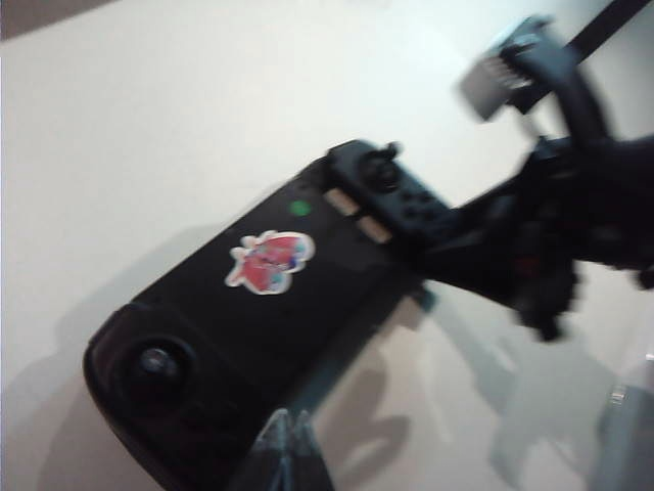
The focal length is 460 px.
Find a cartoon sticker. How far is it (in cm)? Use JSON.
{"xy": [276, 255], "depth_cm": 24.4}
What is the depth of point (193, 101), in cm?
29.8
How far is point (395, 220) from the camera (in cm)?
27.2
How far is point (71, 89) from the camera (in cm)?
26.5
